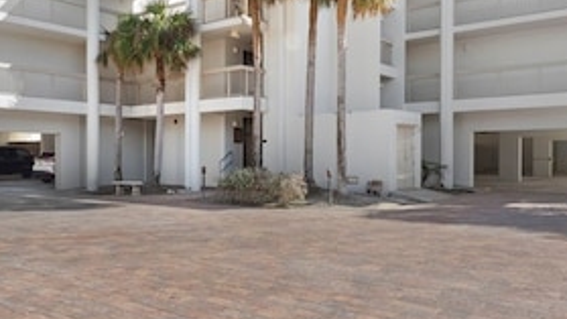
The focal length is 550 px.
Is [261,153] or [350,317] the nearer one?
[350,317]

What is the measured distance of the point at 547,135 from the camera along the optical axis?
104ft

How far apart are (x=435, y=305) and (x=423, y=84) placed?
1877 centimetres

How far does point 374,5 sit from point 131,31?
26.0 ft

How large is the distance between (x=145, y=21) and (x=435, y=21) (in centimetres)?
1212

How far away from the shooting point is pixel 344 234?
10.7 meters

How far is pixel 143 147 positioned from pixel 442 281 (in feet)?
59.5

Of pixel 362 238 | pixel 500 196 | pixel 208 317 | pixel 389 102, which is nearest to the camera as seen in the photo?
pixel 208 317

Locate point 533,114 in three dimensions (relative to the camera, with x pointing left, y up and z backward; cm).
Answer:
(-874, 175, -2203)

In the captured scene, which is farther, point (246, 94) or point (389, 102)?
point (389, 102)

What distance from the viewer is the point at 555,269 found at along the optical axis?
8084 millimetres

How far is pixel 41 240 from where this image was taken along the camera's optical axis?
8774mm

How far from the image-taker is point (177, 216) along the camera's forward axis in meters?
12.9

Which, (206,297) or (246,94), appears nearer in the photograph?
(206,297)

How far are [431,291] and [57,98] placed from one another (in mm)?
16158

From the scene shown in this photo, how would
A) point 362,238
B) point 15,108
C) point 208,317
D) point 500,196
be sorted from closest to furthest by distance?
1. point 208,317
2. point 362,238
3. point 15,108
4. point 500,196

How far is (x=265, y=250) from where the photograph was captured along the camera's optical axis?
343 inches

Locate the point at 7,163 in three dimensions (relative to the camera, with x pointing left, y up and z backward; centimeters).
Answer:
(1334, -24, -2445)

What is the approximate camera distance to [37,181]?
22893mm

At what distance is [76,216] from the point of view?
1212 centimetres

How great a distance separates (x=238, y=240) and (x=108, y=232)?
8.18 ft

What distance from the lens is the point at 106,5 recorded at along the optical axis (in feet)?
71.8

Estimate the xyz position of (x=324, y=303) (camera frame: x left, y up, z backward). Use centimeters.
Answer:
(-35, -144, -588)
